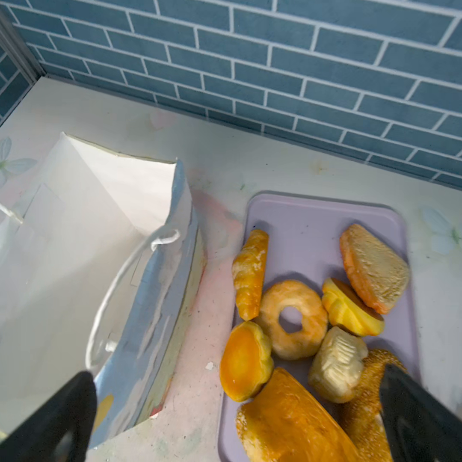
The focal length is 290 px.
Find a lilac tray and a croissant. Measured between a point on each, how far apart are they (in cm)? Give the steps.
Lilac tray: at (304, 224), depth ~ 50.3 cm
Croissant: at (251, 277), depth ~ 39.6 cm
Gap across the image ~ 12.0 cm
Depth gap = 50.3 - 39.6 = 10.7 cm
Total distance = sqrt(gap across the image**2 + depth gap**2) = sqrt(12.0**2 + 10.7**2) = 16.1 cm
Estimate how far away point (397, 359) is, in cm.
39.5
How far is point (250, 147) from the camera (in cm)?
56.9
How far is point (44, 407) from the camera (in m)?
0.064
